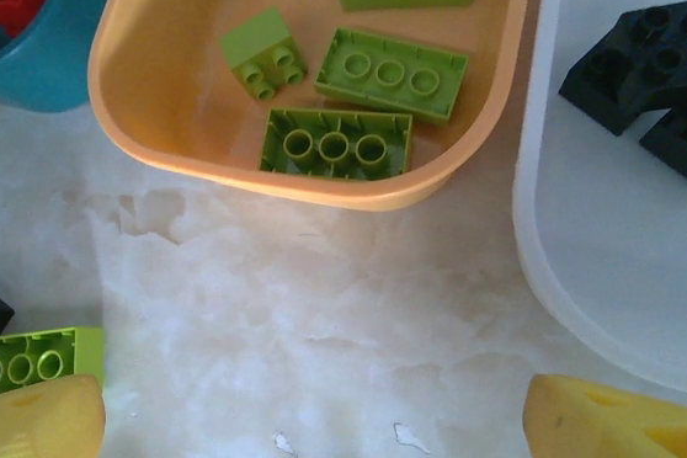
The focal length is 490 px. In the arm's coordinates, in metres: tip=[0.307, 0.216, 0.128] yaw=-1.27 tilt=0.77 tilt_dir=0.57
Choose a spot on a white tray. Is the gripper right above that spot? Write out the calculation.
White tray: at (582, 225)
Spot straight below the gripper: (383, 376)
Error right in the image ≈ 0.085 m
Error up in the image ≈ 0.058 m
Image right, in the arm's axes = (cos(yaw), sin(yaw)) = (cos(-1.27), sin(-1.27)) = (0.296, -0.955)
Image up, in the arm's axes = (-sin(yaw), cos(yaw)) = (0.955, 0.296)
Move = error right · image right + error up · image up = 0.085 · (0.296, -0.955) + 0.058 · (0.955, 0.296) = (0.081, -0.064) m
New position = tip + move = (0.307, 0.216) + (0.081, -0.064) = (0.388, 0.152) m
Distance to move = √(0.081² + (-0.064)²) = 0.103 m
Lined up (within 0.02 m)? 0.103 ≥ 0.02, so no
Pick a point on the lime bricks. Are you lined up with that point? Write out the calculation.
Lime bricks: at (392, 69)
Spot straight below the gripper: (383, 376)
Error right in the image ≈ 0.013 m
Error up in the image ≈ 0.135 m
Image right, in the arm's axes = (cos(yaw), sin(yaw)) = (cos(-1.27), sin(-1.27)) = (0.296, -0.955)
Image up, in the arm's axes = (-sin(yaw), cos(yaw)) = (0.955, 0.296)
Move = error right · image right + error up · image up = 0.013 · (0.296, -0.955) + 0.135 · (0.955, 0.296) = (0.133, 0.028) m
New position = tip + move = (0.307, 0.216) + (0.133, 0.028) = (0.440, 0.244) m
Distance to move = √(0.133² + 0.028²) = 0.136 m
Lined up (within 0.02 m)? 0.136 ≥ 0.02, so no
